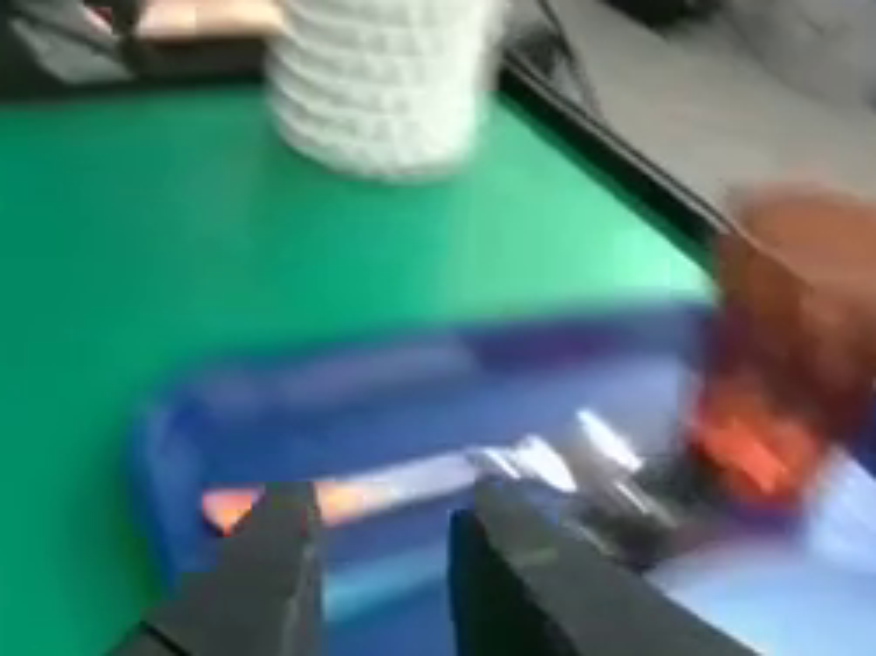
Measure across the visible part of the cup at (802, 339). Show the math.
Actual size ≈ 13.9 cm
Edges: (733, 505), (861, 199)
Size in the image = √((861 - 733)² + (505 - 199)²) = 332 px
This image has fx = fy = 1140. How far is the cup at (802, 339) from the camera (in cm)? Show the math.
Depth = focal length · actual size / size in the image = 1140 · 13.9 / 332 = 47.7 cm
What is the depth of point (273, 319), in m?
0.559
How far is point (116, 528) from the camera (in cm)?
43.4
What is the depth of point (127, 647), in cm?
7.2
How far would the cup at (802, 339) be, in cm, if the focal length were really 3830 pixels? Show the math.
Depth = focal length · actual size / size in the image = 3830 · 13.9 / 332 = 160.4 cm
